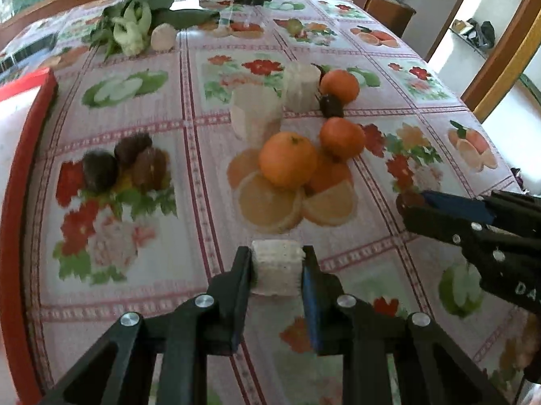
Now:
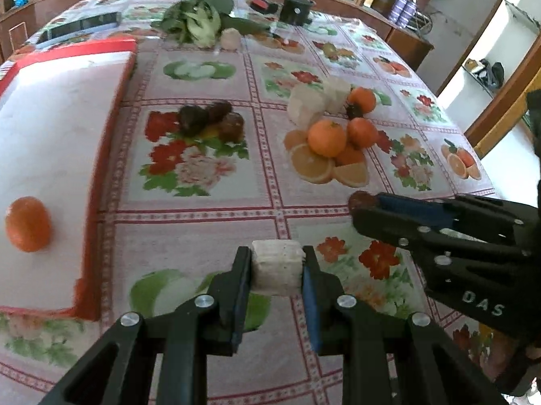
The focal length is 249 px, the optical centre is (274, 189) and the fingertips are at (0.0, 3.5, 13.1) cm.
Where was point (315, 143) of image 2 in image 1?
[270, 171]
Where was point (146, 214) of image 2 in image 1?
[66, 311]
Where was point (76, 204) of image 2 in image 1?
out of view
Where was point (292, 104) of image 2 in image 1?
[235, 117]
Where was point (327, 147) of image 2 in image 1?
[289, 174]
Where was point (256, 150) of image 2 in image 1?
[187, 197]
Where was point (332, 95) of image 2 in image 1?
[296, 89]
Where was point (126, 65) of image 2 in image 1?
[34, 106]
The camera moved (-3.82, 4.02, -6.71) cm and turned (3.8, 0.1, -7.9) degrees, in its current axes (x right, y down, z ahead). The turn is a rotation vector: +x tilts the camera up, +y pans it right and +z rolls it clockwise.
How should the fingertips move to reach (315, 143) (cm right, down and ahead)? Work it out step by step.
Same point in image 1: (270, 171)
Lens distortion: small
Corrected for the turn = (270, 171) rotated by (-3.8, -0.1, 7.9) degrees = (271, 187)
Shift in x = 271 - 315 = -44 px
Pixels from centre = 271 - 274 = -3 px
Depth = (focal length × move right - pixels from centre × move ahead) / shift = (249 × (-3.82) - (-3) × (-6.71)) / (-44) = (-951.18 - 20.13) / (-44) = -971.31 / (-44) = 22.1 cm
Right of the camera = (x - centre x) × depth / focal length = (315 - 274) × 22.1 / 249 = 3.6 cm
Down from the camera = (y - centre y) × depth / focal length = (143 - 189) × 22.1 / 249 = -4.1 cm
From the fingertips = (right, down, depth) - fingertips = (3.6, -4.1, 22.1) - (0.0, 3.5, 13.1) = (3.6, -7.6, 9.0) cm
Would closing now pinch that exact spot? no
